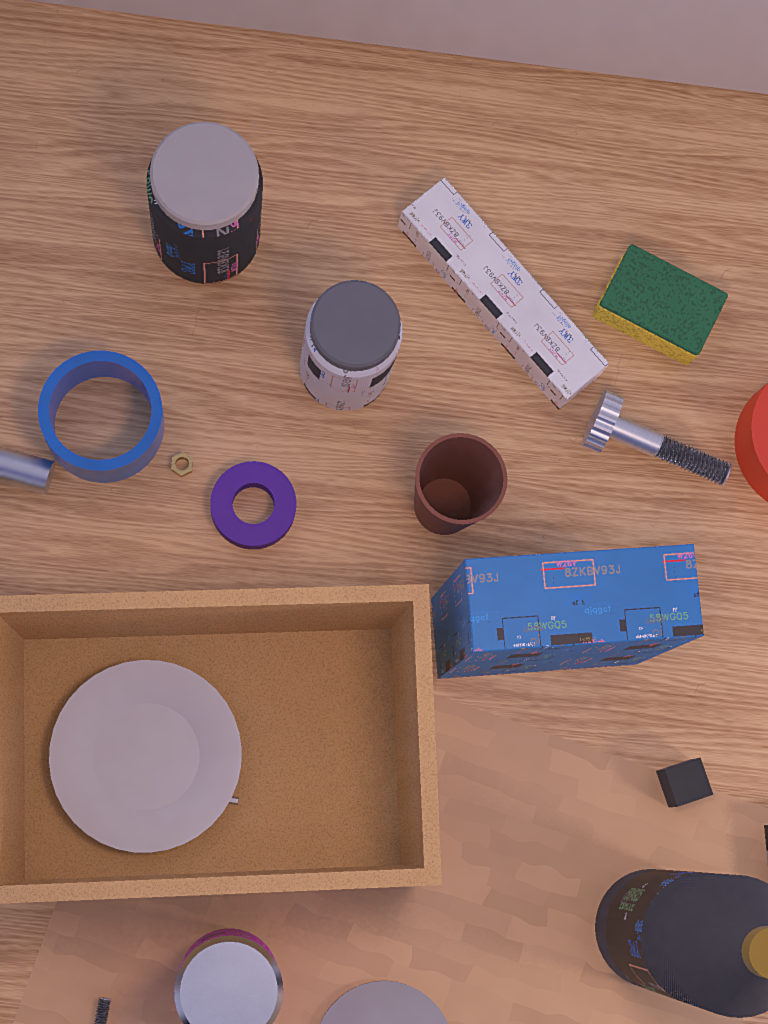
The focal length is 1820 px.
Query: Find the distance between the jar seen at 205,202 and the camera. Give it in m. A rough figure will do.
Result: 1.3
Query: Find the distance between the box seen at 565,610 and the camera. Give it in m. A rough figure will do.
Result: 1.2
Query: Find the distance between point 592,421 and the camera. Give it in m. A rough figure will do.
Result: 1.4
Query: Find the distance between point 597,916 and the camera. Give it in m. A rough figure will do.
Result: 1.4
Query: Find the distance between point 222,691 and the camera. Give it in m. A rough figure will do.
Result: 1.4
Query: Find the distance between point 632,621 and the camera. Give it in m. A rough figure will do.
Result: 1.2
Query: In this picture, how far from the camera is point 421,522? Give it in m. A rough figure will do.
Result: 1.4
Query: Estimate depth: point 259,1013. Give it in m. A rough figure will do.
Result: 1.2
